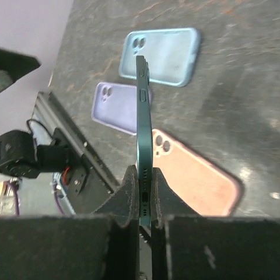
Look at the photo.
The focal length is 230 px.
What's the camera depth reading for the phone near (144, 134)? Around 112 mm.
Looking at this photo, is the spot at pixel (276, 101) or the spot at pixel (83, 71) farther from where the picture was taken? The spot at pixel (83, 71).
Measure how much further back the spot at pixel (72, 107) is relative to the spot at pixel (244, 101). Around 313 mm.
